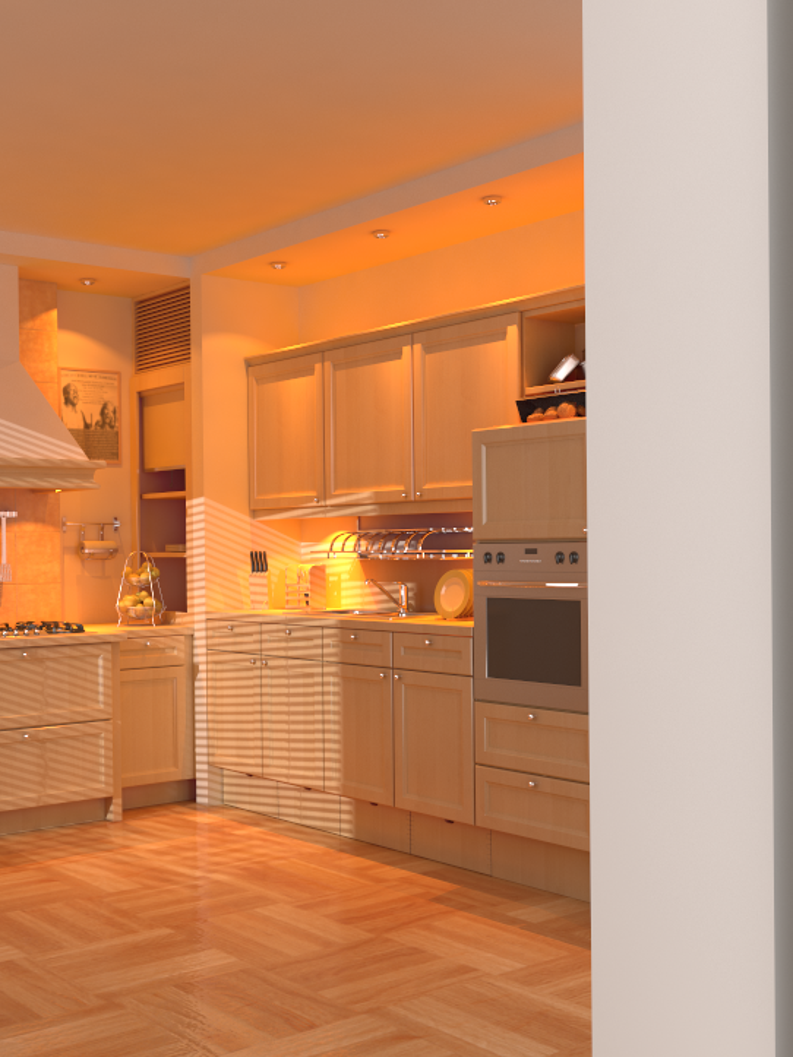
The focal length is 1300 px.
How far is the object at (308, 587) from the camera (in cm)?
638.0
